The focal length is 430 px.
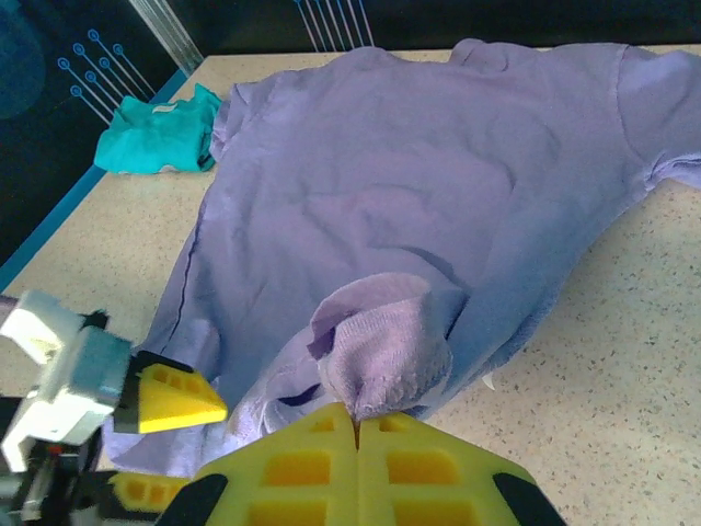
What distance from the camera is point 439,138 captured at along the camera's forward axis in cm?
46.6

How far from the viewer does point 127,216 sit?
2.058 ft

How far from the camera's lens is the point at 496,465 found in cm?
6.5

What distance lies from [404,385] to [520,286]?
248 millimetres

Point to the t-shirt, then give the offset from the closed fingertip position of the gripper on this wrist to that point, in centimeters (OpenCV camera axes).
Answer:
(389, 339), offset (0.7, -1.9, 0.3)

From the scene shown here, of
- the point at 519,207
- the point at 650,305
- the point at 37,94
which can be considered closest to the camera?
the point at 650,305

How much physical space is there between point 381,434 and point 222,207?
1.615ft

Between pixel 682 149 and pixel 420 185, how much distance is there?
227 millimetres

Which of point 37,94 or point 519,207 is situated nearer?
point 519,207

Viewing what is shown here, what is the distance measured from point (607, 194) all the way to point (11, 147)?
2.704ft

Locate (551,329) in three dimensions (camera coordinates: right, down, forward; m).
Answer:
(0.159, 0.049, 0.340)

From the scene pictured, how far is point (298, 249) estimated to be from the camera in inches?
17.83

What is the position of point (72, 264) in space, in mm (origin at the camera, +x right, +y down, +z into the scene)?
(-402, -4, 612)

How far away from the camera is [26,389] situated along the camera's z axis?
50.4 cm

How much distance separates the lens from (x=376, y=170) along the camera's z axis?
476 millimetres

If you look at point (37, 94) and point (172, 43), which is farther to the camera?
point (172, 43)

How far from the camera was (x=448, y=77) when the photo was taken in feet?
1.681

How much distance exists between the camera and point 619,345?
0.316 metres
